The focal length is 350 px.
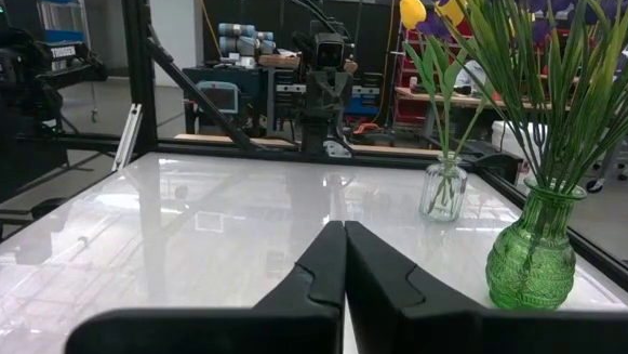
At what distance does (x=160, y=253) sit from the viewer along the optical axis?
16.01 inches

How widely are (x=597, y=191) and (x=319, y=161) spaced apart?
3596 millimetres

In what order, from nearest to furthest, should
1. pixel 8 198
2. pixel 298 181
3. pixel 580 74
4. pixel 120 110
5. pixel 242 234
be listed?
pixel 580 74 < pixel 242 234 < pixel 298 181 < pixel 8 198 < pixel 120 110

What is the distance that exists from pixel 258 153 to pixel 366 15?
4173 millimetres

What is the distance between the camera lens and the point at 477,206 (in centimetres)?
60.5

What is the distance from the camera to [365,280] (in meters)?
0.077

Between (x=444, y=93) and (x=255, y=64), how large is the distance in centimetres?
249.1

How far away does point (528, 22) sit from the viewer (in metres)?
0.265

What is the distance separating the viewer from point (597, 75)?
257 mm

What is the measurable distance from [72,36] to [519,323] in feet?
15.193

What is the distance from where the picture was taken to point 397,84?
4034 mm

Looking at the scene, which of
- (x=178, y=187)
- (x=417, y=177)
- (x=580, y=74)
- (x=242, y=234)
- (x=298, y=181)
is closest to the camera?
(x=580, y=74)

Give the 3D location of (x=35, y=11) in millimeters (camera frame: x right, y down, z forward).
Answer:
(-2004, -1188, 2466)

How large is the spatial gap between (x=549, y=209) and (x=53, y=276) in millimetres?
488

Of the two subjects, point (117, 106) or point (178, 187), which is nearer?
point (178, 187)

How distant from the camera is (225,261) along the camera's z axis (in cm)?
40.4

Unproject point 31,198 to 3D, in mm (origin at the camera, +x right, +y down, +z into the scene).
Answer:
(-1958, 150, 2387)

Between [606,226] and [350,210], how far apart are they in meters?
2.929

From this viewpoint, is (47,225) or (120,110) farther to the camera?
(120,110)

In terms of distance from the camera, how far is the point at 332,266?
7.4cm

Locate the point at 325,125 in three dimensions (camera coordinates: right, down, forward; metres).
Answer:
(0.025, -0.110, 0.744)

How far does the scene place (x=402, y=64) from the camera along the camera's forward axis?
155.41 inches

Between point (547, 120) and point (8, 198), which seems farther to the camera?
point (8, 198)
